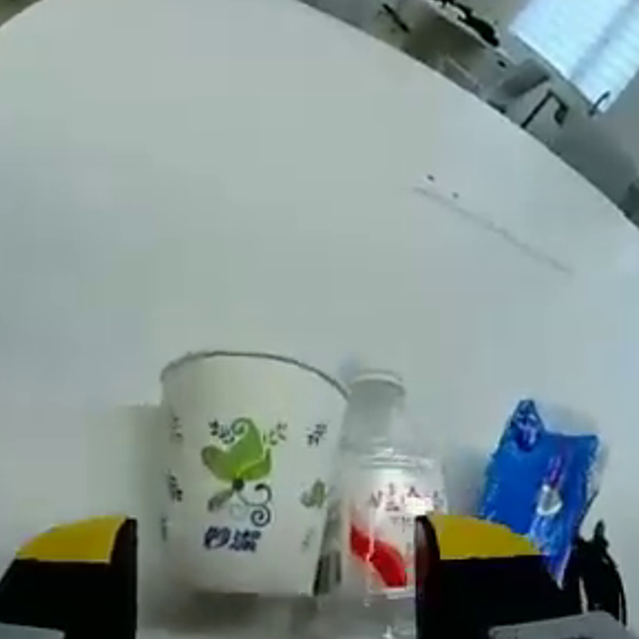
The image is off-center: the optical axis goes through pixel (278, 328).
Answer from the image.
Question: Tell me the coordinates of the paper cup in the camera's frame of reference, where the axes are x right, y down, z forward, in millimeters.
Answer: (-7, 33, 147)

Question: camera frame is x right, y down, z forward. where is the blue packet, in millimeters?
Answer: (152, 95, 228)

